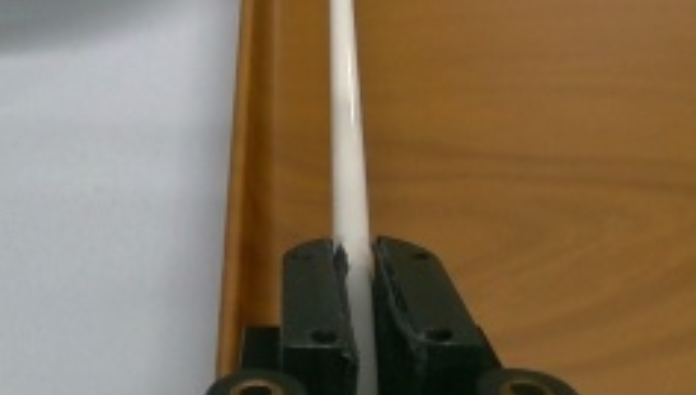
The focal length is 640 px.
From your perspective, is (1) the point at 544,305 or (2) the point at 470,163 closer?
(1) the point at 544,305

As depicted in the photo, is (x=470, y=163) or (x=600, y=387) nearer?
(x=600, y=387)

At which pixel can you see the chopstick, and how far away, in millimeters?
[343,125], 147 millimeters

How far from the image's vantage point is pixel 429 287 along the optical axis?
89 mm

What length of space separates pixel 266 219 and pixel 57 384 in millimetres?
54

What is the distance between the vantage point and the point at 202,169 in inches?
5.87

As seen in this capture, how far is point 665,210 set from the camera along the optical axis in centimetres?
15.4

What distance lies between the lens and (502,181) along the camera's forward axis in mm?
154

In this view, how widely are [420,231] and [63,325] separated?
78 millimetres

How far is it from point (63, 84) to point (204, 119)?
0.039 meters

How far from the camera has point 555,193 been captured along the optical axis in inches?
6.05

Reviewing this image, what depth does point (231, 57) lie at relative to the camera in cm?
17.3

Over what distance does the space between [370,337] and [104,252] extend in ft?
0.224

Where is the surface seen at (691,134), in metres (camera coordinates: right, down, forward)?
(0.085, -0.015, 0.170)

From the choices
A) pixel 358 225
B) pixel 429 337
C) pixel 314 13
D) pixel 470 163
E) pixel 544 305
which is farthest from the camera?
pixel 314 13

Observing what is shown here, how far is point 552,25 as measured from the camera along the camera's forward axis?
191mm

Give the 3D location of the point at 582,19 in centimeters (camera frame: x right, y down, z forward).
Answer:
(6.6, -5.0, 19.4)

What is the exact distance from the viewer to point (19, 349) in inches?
4.62
